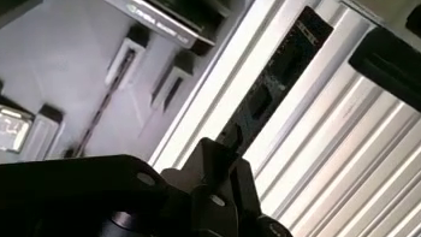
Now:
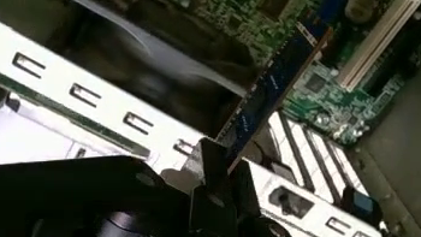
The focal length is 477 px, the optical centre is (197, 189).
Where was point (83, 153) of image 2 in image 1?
[132, 57]
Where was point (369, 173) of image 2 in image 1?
out of view
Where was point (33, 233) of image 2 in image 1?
on the gripper
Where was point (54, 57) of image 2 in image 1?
out of view
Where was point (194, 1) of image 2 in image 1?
out of view
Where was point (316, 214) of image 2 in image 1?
out of view
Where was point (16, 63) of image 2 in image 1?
out of view
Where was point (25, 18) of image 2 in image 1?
out of view
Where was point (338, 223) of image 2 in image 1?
out of view
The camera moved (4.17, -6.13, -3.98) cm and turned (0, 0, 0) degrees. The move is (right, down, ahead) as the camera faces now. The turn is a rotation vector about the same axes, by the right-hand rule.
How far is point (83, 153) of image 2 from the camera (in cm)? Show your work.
Match in image 1: (132, 57)
Lens distortion: small
With the camera's turn undone = (132, 57) rotated by (0, 0, 0) degrees = (132, 57)
Parallax in y = 57 - 153 = -96 px
Pixels from centre = 57 - 189 = -132 px
Depth = (focal length * move down - pixels from centre * move ahead) / parallax = (477 * (-6.13) - (-132) * (-3.98)) / (-96) = (-2924.01 - 525.36) / (-96) = -3449.37 / (-96) = 35.9 cm
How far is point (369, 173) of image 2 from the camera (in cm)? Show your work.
Match in image 1: out of view, so can't triangulate
Depth by eye ~ 33.1 cm
